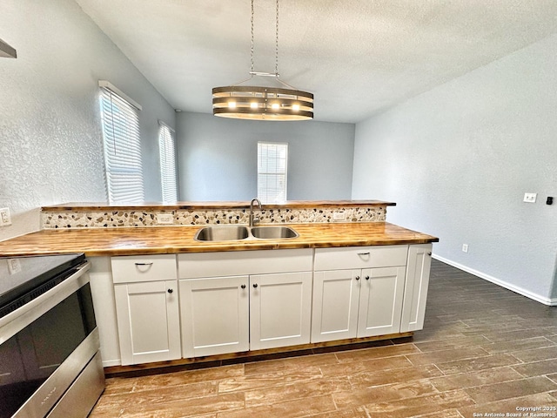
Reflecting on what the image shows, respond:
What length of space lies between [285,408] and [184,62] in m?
3.65

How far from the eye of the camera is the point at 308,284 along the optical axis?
5.53ft

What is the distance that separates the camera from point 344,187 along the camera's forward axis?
6746mm

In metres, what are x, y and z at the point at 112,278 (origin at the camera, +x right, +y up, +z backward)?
(-0.98, -0.41, -1.44)

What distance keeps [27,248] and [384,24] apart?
3175 mm

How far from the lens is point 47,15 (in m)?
1.74

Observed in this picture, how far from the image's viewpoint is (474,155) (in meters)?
3.21

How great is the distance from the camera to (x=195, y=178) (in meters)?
5.81

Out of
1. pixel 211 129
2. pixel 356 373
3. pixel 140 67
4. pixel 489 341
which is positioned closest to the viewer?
pixel 356 373

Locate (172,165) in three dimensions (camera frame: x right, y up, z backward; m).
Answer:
(-2.25, 0.92, -5.15)

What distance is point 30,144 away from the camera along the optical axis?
5.27 feet

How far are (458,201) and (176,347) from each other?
12.7 ft

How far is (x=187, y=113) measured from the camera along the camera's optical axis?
561cm

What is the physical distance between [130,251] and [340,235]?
4.56 ft

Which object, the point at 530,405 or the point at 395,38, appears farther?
the point at 395,38

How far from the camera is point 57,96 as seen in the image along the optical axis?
1834 millimetres

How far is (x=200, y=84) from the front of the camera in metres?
3.87

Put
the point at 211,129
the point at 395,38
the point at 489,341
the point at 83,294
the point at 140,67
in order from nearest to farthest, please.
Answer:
the point at 83,294
the point at 489,341
the point at 395,38
the point at 140,67
the point at 211,129

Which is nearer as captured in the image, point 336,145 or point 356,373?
point 356,373

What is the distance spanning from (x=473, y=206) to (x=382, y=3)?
108 inches

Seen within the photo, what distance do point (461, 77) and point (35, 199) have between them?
489cm

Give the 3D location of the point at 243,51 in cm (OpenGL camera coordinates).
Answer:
(-40, 180, -277)

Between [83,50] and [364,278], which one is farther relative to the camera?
[83,50]
